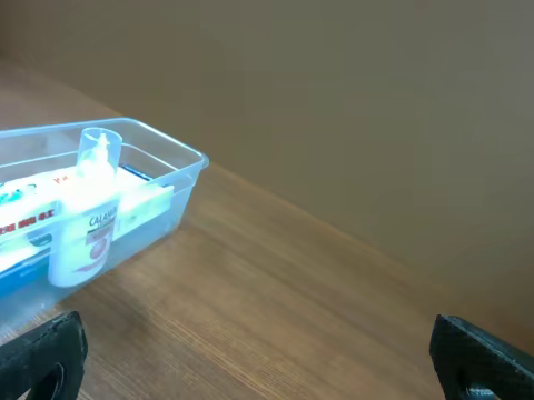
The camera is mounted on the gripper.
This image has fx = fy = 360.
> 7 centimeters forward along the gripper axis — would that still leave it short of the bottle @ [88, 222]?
yes
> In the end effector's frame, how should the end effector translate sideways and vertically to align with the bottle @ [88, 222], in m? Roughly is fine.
0.14 meters left, 0.06 meters down
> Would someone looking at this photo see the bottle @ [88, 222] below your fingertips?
no
